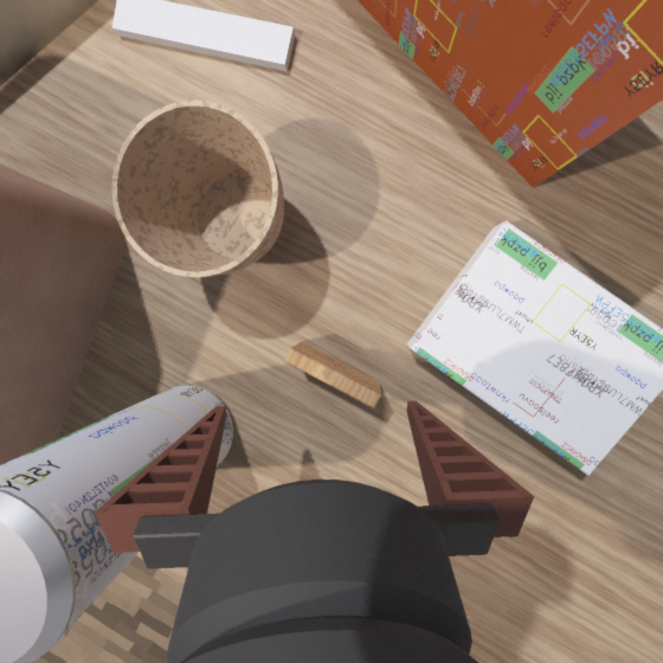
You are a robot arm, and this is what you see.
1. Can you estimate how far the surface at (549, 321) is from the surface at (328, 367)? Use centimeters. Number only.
10.9
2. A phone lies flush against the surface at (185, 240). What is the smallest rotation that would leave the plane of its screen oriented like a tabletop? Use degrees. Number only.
75
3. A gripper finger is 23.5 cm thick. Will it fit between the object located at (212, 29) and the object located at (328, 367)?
no
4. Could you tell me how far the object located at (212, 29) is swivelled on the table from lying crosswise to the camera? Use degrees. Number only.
14
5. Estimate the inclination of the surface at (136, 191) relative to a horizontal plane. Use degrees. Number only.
84
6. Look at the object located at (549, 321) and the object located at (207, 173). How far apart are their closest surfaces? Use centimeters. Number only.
8.5
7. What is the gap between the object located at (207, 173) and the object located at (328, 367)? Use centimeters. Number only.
4.4
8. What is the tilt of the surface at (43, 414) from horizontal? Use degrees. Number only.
90
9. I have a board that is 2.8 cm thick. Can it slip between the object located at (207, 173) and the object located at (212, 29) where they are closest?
yes
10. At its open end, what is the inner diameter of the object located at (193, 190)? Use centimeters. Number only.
6.6
